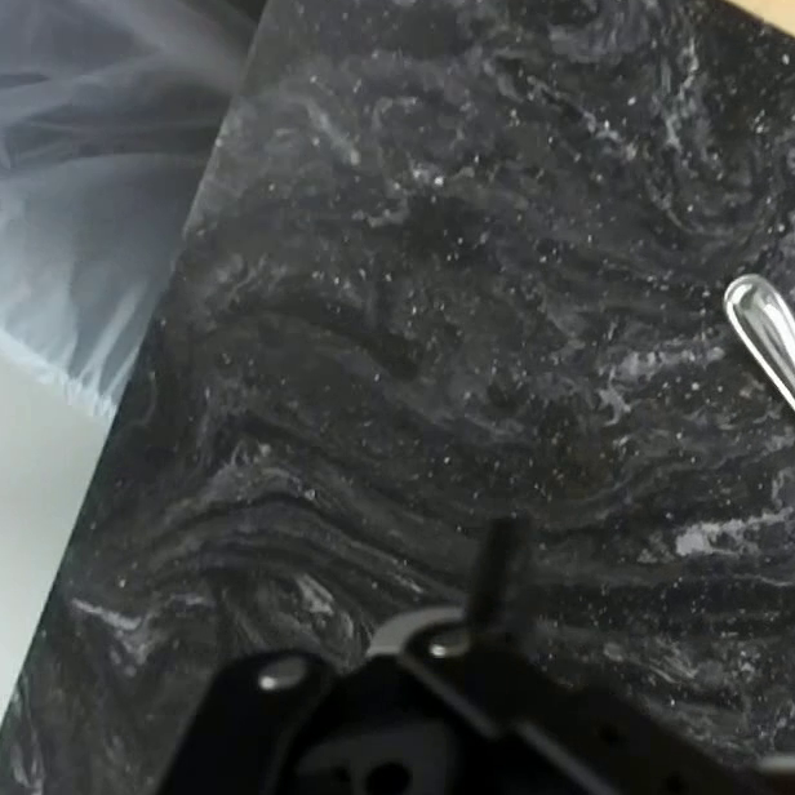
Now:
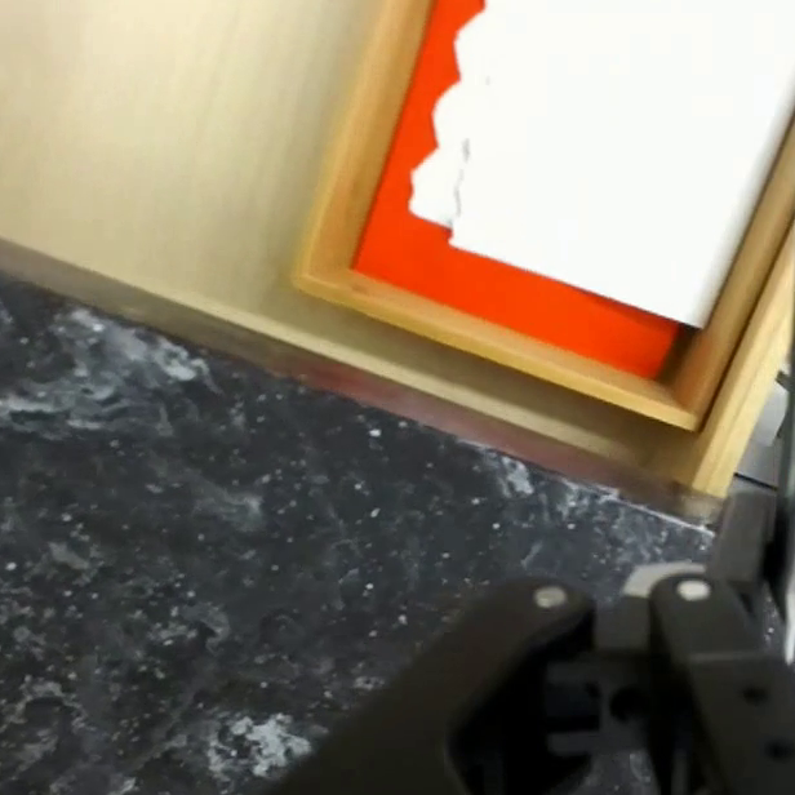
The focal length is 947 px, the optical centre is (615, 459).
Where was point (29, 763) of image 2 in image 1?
[770, 451]
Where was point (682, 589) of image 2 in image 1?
on the gripper
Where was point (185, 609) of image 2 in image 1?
out of view
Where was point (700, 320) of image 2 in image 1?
out of view
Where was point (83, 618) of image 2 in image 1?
out of view
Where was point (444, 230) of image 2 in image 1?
out of view
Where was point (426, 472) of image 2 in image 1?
out of view
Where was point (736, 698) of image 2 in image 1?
on the gripper
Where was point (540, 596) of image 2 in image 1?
on the gripper
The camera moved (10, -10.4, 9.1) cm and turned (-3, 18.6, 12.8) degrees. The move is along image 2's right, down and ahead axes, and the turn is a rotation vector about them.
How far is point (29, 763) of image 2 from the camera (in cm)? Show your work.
Match in image 1: (770, 451)
Lens distortion: small
With the camera's turn undone = (770, 451) rotated by (3, -18.6, -12.8) degrees = (451, 402)
Parallax in x = 451 − 29 = 422 px
Pixels from centre = 451 − 615 = -164 px
Depth = (focal length × move right − pixels from centre × move ahead) / parallax = (947 × 10 − (-164) × 9.1) / 422 = (9470 − (-1492.4)) / 422 = 10962.4 / 422 = 26.0 cm
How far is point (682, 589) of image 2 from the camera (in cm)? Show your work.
Match in image 1: it moves with the camera, so can't triangulate
Depth by eye ≈ 12.9 cm
